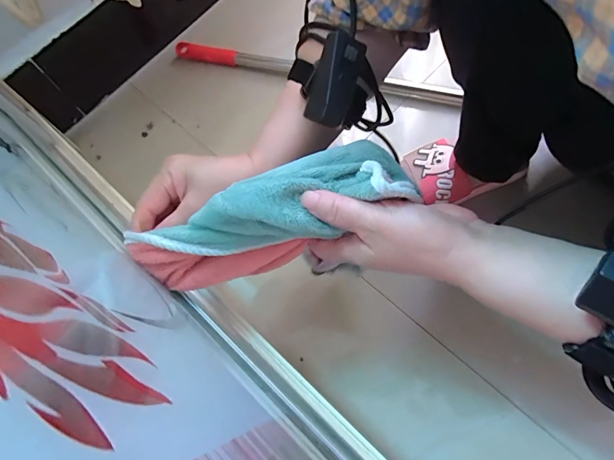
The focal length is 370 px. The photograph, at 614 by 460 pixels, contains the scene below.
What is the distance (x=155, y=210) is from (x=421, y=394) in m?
0.402

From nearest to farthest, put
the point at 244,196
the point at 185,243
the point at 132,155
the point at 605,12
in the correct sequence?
1. the point at 605,12
2. the point at 244,196
3. the point at 185,243
4. the point at 132,155

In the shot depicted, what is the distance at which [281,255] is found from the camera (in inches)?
12.97

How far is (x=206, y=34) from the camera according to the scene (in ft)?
2.556

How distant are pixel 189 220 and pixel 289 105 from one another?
133mm

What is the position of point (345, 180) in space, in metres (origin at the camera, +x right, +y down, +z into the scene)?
(0.029, -0.037, 0.274)

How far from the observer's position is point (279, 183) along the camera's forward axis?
0.891 feet

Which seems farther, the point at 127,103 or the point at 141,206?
the point at 127,103

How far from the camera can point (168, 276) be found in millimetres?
332

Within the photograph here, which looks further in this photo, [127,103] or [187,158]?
[127,103]

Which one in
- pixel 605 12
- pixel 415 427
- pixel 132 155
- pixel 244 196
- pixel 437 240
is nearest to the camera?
pixel 605 12

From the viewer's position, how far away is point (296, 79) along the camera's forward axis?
0.337m

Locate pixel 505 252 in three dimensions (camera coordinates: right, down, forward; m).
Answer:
(0.124, 0.014, 0.226)

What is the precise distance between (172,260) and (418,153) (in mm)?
386

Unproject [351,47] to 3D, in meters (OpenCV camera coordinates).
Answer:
(0.035, -0.144, 0.292)

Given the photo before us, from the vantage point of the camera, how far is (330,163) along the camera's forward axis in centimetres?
28.3

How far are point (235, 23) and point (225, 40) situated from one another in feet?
0.140

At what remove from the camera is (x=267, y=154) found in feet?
1.086

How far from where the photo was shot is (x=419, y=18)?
0.913 feet

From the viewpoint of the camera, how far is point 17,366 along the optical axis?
9.0 cm

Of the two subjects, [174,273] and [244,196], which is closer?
[244,196]

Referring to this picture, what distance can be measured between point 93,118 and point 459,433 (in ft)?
2.496
